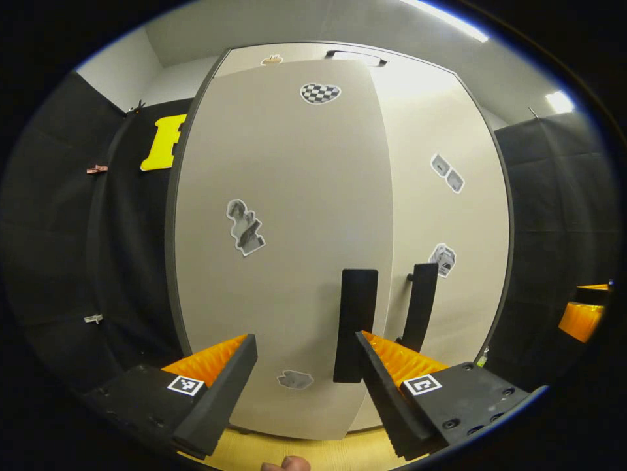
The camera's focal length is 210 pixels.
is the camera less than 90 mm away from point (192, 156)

nope

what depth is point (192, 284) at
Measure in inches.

8.2 in

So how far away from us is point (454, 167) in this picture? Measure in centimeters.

22.9 cm

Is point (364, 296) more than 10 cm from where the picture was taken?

yep

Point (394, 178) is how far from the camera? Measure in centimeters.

22.4 cm

